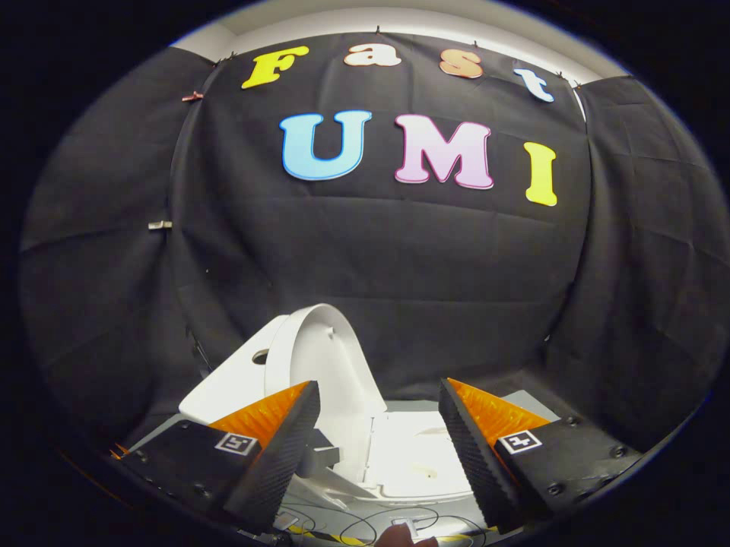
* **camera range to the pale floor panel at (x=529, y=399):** 34.3 inches
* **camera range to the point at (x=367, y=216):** 30.9 inches
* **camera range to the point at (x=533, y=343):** 37.1 inches
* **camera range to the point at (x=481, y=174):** 29.0 inches
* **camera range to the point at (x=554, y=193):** 29.0 inches
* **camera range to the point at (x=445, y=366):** 37.3 inches
